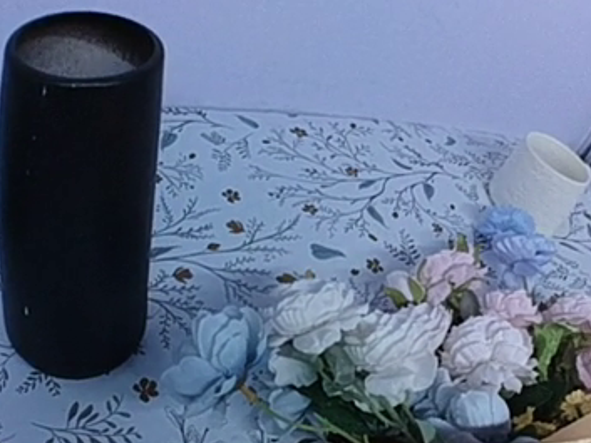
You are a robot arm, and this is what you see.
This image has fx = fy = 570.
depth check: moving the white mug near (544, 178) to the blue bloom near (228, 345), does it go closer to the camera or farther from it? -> Closer
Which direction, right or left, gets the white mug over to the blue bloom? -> Left
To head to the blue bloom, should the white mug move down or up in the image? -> Down
